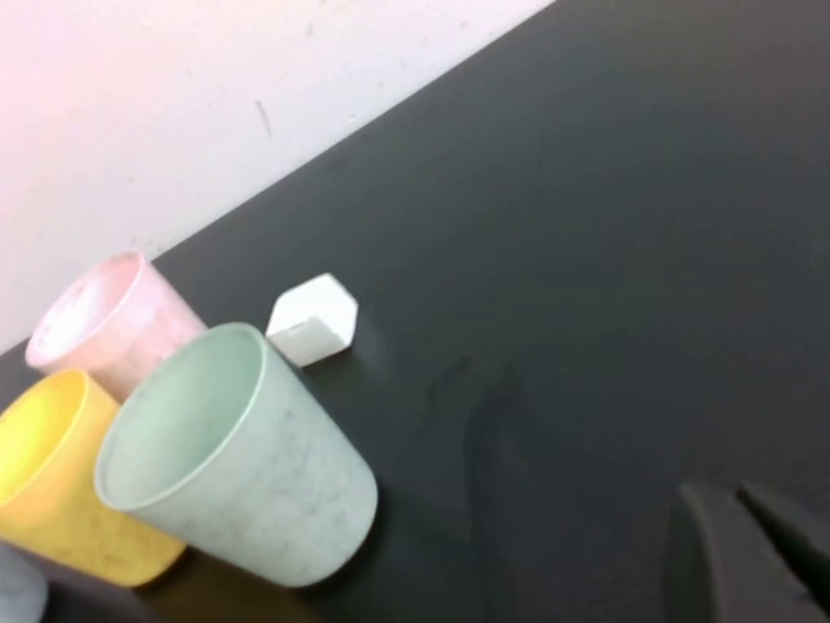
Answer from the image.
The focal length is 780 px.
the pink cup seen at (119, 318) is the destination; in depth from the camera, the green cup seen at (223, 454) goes farther
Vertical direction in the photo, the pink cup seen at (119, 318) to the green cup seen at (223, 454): down.
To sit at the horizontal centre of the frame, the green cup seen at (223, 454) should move right.
